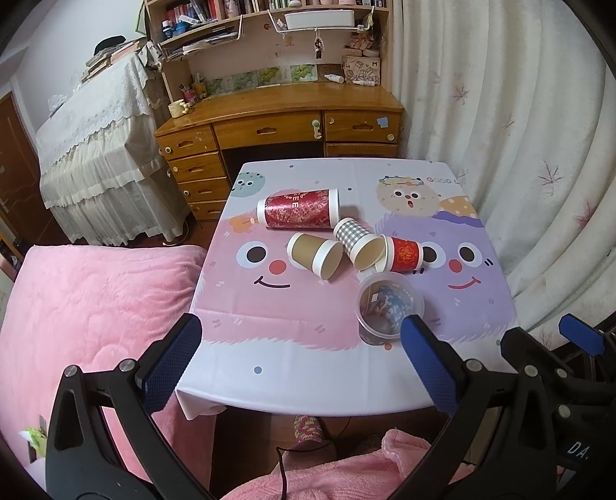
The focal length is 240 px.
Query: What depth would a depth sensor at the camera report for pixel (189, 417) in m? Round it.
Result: 0.35 m
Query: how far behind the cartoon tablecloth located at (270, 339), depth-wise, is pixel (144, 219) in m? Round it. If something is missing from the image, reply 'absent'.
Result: 0.92 m
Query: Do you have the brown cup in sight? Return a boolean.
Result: true
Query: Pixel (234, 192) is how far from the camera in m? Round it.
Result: 0.65 m
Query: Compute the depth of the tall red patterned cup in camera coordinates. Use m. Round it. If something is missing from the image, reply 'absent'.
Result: 0.48 m
